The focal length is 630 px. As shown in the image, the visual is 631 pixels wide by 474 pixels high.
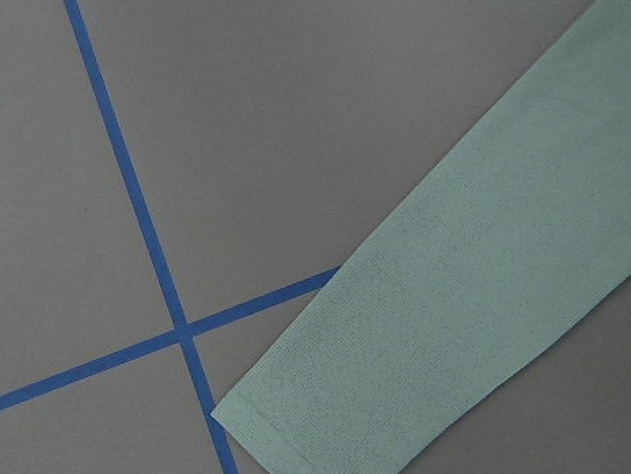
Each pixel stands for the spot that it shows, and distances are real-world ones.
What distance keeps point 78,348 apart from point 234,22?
274 mm

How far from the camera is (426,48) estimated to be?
48.0 centimetres

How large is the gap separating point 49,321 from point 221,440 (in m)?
0.155

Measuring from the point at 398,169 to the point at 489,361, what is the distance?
0.498ft

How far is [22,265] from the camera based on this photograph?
470 mm

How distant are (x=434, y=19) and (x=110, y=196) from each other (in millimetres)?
280

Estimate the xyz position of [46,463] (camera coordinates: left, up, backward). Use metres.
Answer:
(0.193, -0.163, -0.447)

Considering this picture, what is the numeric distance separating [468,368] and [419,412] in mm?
46

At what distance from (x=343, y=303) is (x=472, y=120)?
6.53 inches

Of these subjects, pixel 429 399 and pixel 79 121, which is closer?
pixel 429 399

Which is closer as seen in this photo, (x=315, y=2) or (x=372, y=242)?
(x=372, y=242)

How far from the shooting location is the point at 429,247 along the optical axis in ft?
1.501

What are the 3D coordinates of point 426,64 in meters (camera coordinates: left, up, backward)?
(-0.084, 0.130, -0.478)

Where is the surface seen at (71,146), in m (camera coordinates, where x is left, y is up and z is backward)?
(0.188, 0.070, -0.482)

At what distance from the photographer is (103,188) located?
476 millimetres

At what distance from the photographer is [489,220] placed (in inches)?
18.04

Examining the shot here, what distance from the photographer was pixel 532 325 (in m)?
0.445

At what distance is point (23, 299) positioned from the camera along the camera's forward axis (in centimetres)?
46.6

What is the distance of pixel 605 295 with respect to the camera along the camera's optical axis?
1.463 feet

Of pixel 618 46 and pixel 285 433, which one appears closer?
pixel 285 433

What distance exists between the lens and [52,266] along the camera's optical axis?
0.468m
